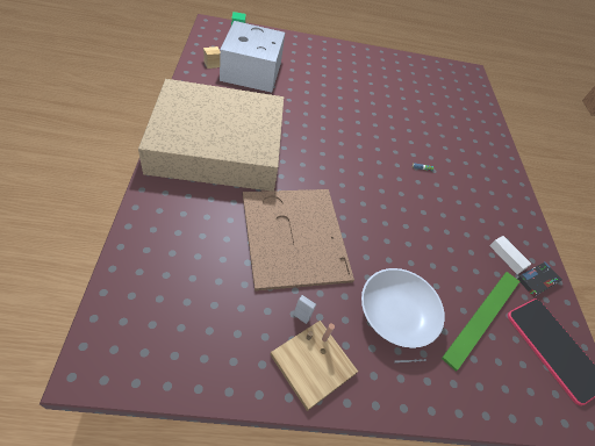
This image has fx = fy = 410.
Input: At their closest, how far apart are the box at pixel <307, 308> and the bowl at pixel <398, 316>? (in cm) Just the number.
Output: 7.6
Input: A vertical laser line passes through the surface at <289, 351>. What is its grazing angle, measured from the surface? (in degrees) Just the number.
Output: 90
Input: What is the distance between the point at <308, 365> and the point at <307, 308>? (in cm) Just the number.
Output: 7.8
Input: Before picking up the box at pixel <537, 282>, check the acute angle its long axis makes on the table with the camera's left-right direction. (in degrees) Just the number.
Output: 29
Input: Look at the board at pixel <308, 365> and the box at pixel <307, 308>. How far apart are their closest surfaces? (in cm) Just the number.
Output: 0.9
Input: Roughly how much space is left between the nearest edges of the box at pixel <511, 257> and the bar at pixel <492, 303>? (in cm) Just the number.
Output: 1.5
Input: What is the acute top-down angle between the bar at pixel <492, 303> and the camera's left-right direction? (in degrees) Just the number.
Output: 46
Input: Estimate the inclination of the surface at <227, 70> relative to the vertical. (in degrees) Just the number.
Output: 0
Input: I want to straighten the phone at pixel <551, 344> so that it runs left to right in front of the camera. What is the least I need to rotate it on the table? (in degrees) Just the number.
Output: 64
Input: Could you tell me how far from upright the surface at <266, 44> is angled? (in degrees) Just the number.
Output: 88
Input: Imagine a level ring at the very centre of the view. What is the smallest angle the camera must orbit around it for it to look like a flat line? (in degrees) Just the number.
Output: 52
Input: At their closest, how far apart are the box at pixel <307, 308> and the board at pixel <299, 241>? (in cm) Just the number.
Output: 3.9
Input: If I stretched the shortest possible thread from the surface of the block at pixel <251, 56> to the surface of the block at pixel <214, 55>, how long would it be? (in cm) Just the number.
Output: 1.0
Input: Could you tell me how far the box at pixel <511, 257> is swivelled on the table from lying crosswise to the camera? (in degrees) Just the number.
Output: 58
